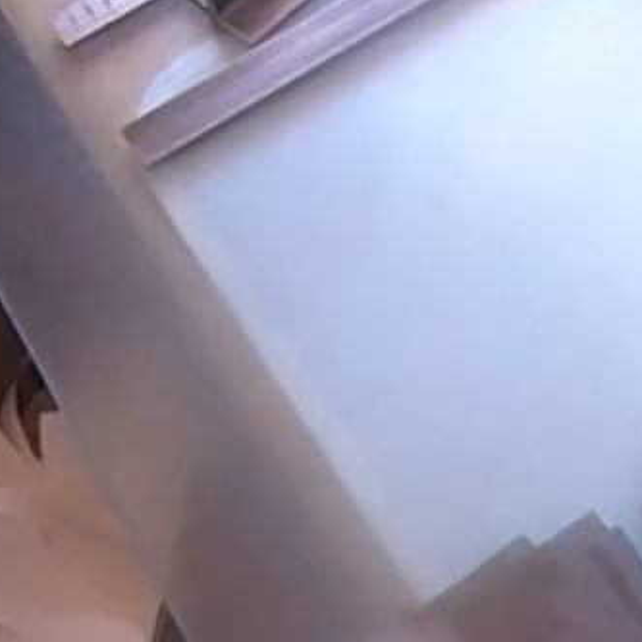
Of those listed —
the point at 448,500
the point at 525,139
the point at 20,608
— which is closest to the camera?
the point at 448,500

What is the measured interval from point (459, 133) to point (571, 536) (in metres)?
0.210

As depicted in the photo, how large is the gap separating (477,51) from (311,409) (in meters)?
0.204

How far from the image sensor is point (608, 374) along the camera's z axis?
1.828 ft

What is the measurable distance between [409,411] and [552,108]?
0.170 meters

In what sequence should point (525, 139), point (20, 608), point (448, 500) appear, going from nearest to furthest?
point (448, 500) < point (525, 139) < point (20, 608)

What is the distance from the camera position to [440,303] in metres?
0.578

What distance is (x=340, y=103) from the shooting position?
617mm

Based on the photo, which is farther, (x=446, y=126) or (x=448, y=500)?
(x=446, y=126)

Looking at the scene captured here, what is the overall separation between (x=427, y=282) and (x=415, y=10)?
15.0 centimetres

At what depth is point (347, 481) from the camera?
0.546m

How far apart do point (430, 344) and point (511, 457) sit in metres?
0.064

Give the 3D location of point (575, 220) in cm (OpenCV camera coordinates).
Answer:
(12.1, -4.8, 58.7)

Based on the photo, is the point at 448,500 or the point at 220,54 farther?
the point at 220,54

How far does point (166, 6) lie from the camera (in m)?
0.651

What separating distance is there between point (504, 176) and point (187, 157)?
0.510ft

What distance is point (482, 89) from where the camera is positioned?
61.5 centimetres

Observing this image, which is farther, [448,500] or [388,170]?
[388,170]

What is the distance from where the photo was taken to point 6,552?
1.031 metres

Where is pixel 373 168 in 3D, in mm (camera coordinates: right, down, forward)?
(25, -74, 604)

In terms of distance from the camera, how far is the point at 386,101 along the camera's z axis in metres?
0.617

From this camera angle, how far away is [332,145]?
609mm

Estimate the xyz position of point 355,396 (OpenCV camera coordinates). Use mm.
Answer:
(16, 33, 563)
